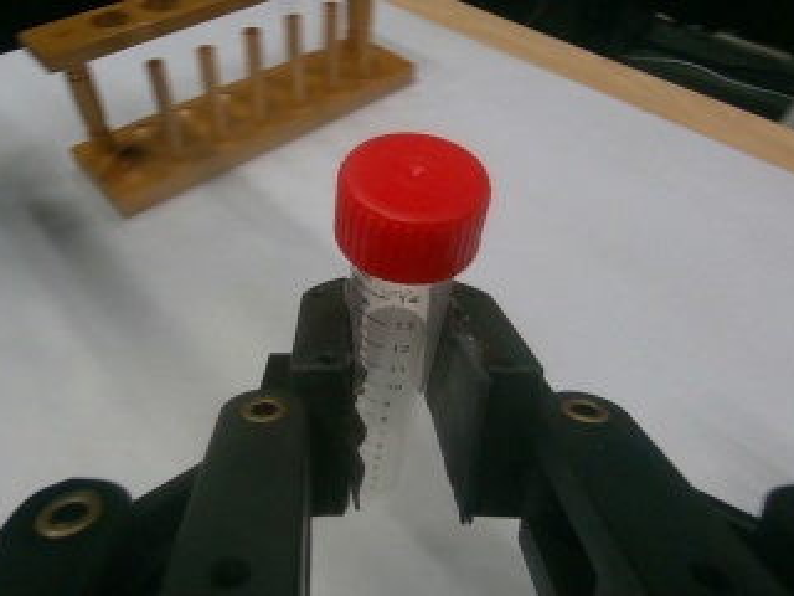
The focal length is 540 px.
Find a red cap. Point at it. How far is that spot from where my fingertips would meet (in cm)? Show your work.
Where the fingertips would meet: at (381, 339), depth ≈ 11.2 cm
Red cap: at (415, 180), depth ≈ 6.8 cm
Forward = object depth − fingertip depth = 6.8 − 11.2 = -4.4 cm
Right of the fingertips ≈ 0.1 cm
Down from the fingertips ≈ -2.3 cm
Distance = √(forward² + right² + down²) = √((-4.4)² + 0.1² + (-2.3)²) = 5.0 cm
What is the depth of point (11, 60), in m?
0.433
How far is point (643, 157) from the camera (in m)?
0.346
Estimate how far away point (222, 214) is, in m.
0.311
